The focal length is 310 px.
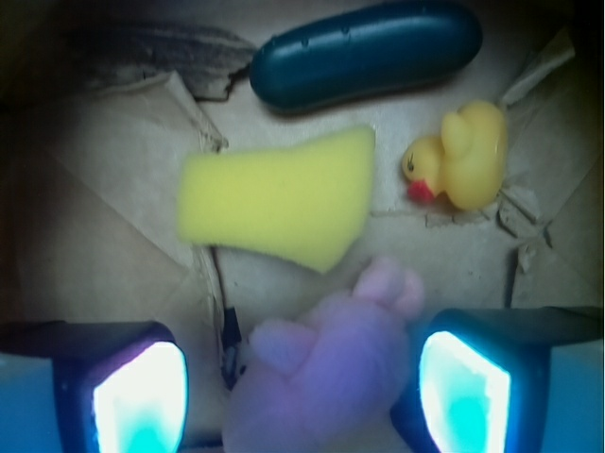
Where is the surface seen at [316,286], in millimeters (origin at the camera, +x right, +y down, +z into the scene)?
(11, 21, 119)

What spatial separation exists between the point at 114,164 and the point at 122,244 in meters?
0.032

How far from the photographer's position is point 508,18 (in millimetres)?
104

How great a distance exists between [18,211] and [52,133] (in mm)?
36

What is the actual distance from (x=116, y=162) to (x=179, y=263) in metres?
0.047

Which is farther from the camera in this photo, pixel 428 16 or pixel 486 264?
pixel 486 264

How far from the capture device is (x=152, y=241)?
120 millimetres

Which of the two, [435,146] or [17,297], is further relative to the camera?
[17,297]

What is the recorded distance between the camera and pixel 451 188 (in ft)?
0.314

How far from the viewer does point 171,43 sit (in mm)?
103

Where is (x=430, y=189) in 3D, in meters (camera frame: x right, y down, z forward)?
(0.046, -0.014, 0.100)

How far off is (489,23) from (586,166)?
64 mm

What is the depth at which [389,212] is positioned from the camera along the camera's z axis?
4.53 inches

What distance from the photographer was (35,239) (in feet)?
0.405

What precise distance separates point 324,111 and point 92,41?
0.087m

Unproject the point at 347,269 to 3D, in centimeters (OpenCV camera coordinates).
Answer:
(2.3, 1.4, 11.8)

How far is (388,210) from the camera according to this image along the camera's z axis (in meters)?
0.115

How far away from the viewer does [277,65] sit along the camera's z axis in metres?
0.095

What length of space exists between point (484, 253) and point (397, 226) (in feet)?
0.110

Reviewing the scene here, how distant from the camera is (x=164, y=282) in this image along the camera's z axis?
121 millimetres
